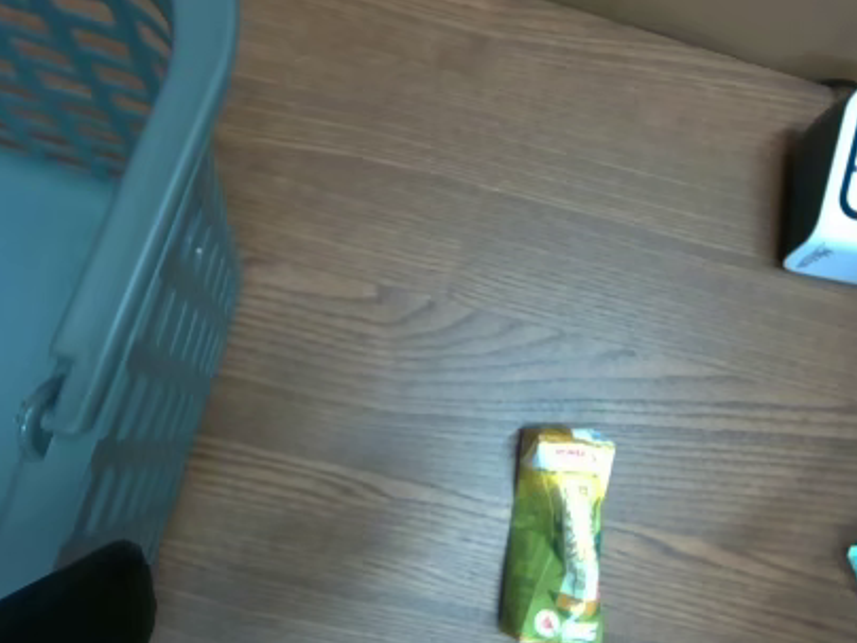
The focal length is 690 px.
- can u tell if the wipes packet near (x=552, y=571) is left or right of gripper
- right
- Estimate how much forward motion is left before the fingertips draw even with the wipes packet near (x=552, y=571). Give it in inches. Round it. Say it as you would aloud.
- ten inches
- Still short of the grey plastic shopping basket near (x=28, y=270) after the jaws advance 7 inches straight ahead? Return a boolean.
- true
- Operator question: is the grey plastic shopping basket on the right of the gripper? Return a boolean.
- false
